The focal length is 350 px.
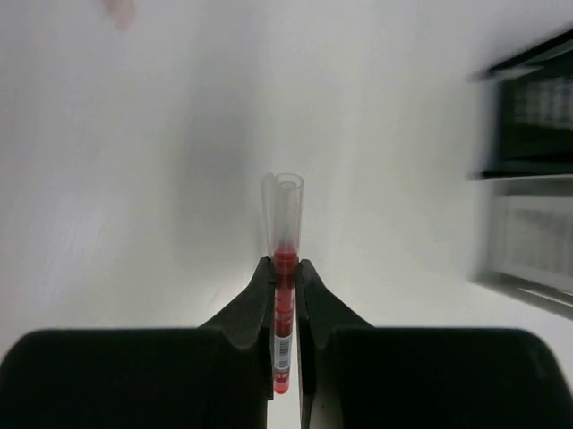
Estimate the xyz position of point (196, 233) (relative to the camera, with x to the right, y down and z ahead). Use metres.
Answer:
(-0.089, 0.014, 0.326)

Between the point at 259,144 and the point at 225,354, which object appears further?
the point at 259,144

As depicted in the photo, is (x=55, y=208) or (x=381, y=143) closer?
(x=55, y=208)

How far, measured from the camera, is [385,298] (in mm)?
362

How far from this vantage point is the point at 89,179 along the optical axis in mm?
308

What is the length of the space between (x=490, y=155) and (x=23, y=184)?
45.3 centimetres

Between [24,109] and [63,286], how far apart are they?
15.6cm

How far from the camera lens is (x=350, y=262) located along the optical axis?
0.354 m

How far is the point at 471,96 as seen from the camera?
0.373m

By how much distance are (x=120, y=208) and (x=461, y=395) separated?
331 millimetres

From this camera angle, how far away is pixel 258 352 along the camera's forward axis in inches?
2.87

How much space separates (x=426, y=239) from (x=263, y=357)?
31.9cm

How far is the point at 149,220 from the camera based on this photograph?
1.045ft

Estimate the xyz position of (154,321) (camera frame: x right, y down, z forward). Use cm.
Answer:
(-12.7, 9.4, 32.1)

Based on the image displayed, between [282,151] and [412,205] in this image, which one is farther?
[412,205]

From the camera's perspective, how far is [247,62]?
0.330 metres

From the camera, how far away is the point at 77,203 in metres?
0.307

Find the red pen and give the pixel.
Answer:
(285, 223)
